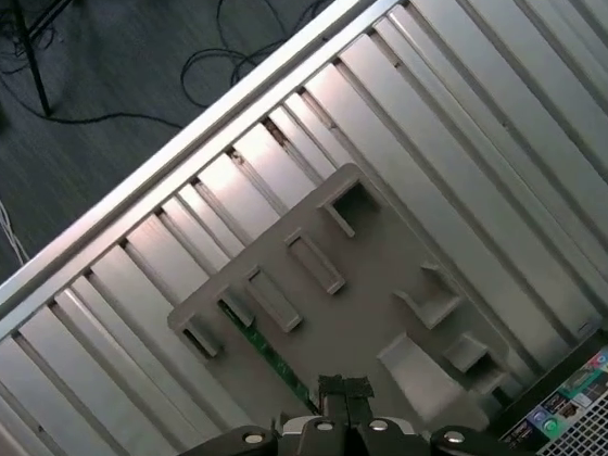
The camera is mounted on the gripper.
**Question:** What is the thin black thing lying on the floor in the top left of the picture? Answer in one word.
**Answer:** Cable

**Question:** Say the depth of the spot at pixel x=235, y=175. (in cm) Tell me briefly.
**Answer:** I'd say 36.8 cm.

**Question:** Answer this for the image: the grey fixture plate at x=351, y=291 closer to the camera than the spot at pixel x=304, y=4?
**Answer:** Yes

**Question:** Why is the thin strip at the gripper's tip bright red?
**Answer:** It isn't red; it's green.

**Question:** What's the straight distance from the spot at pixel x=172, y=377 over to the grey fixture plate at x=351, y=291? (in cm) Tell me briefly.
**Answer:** Roughly 16.9 cm in a straight line.

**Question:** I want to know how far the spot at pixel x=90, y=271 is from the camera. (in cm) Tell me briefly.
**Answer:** Roughly 37.3 cm from the viewpoint.

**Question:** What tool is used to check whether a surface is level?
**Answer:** A spirit level

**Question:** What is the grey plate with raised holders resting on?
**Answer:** The grey plate is resting on a grooved metal surface.

